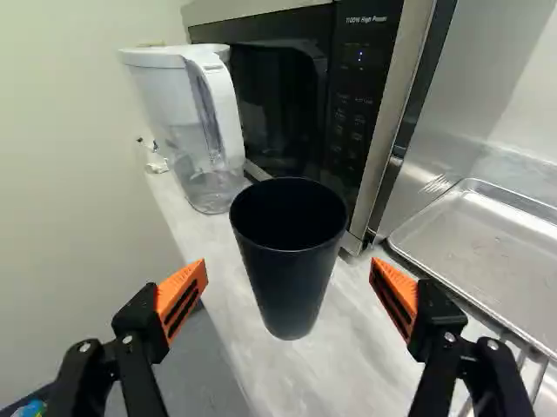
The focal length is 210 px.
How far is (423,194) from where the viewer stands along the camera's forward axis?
12.50 inches

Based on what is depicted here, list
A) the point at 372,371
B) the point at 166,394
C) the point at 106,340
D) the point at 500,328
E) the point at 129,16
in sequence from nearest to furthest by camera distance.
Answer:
the point at 372,371, the point at 500,328, the point at 129,16, the point at 166,394, the point at 106,340

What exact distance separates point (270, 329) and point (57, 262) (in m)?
0.801

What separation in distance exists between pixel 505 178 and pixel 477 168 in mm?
53

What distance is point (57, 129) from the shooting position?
1.569 feet

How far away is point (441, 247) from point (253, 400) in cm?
33.6

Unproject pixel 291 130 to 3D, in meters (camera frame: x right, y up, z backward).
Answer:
(0.009, 0.121, -0.290)

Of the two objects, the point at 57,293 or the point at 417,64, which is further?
the point at 57,293

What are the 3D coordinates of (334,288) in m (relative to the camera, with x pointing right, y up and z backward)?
(0.066, -0.097, -0.283)

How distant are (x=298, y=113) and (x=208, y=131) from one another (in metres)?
0.123

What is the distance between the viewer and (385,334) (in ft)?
0.789

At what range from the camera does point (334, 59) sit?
19.1 cm

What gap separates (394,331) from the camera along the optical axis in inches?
9.63

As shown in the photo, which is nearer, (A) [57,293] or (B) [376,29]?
(B) [376,29]

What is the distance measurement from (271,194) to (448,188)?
0.398 meters

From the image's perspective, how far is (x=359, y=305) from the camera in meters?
0.266

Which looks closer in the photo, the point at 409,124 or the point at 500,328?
the point at 409,124

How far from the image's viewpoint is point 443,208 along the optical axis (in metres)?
0.390

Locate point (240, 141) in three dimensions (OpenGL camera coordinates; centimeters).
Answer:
(-5.8, 9.8, -26.7)

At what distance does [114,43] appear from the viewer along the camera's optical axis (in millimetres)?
459

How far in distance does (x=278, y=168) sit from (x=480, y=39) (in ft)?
0.890

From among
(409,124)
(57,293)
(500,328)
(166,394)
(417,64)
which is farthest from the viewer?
(166,394)

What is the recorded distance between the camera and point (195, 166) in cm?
33.6
